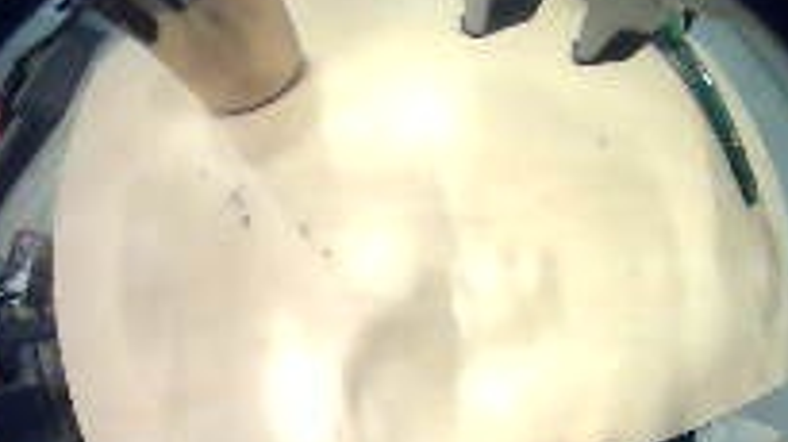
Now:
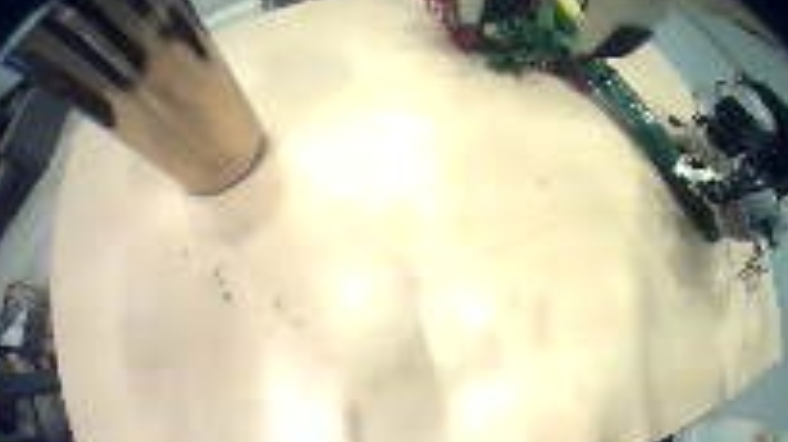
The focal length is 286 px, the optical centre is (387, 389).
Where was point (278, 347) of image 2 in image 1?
[295, 281]
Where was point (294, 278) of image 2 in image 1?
[319, 206]
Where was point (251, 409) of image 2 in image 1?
[259, 348]
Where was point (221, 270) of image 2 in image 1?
[241, 193]
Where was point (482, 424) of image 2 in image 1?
[511, 387]
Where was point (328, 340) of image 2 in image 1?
[352, 276]
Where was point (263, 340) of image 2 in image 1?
[278, 271]
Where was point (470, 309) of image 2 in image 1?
[512, 258]
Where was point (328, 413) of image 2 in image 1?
[344, 358]
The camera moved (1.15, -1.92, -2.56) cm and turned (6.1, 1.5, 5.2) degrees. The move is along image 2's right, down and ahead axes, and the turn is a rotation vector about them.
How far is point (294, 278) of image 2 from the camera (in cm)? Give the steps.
Same point in image 1: (319, 206)
Lens distortion: too large to triangulate
Estimated depth ~ 23.9 cm
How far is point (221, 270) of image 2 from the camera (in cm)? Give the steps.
Same point in image 1: (241, 193)
Lens distortion: too large to triangulate
Estimated depth ~ 23.6 cm
